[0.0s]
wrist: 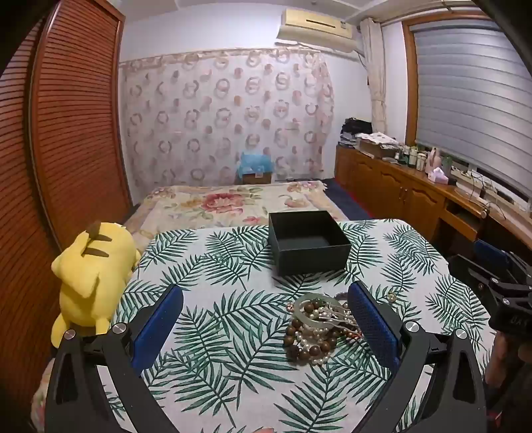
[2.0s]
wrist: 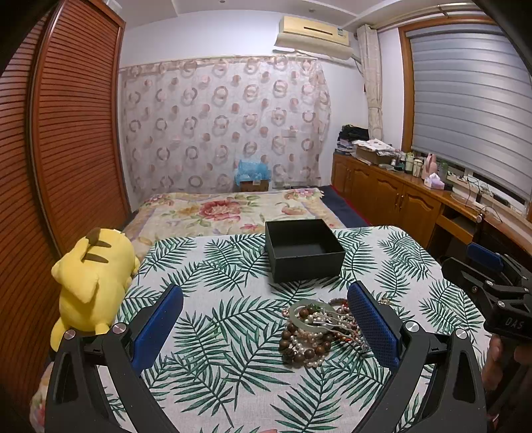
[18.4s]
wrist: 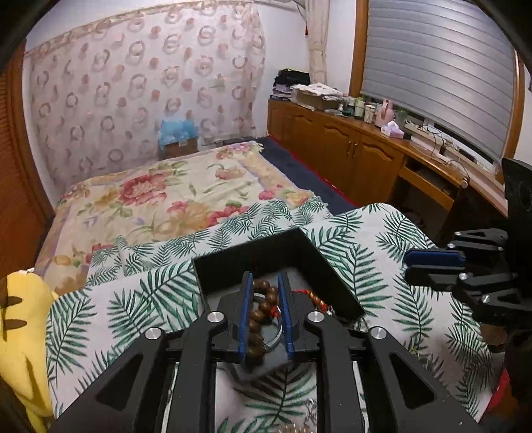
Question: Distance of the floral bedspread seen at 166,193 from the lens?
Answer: 87.2 centimeters

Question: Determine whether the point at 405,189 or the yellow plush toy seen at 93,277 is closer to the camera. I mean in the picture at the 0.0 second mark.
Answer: The yellow plush toy seen at 93,277

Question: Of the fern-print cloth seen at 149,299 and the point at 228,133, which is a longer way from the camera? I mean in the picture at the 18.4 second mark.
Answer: The point at 228,133

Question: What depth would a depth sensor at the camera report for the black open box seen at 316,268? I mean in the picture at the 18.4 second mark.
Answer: 22.2 centimeters

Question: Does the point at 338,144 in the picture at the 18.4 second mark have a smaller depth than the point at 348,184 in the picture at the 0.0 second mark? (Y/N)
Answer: Y

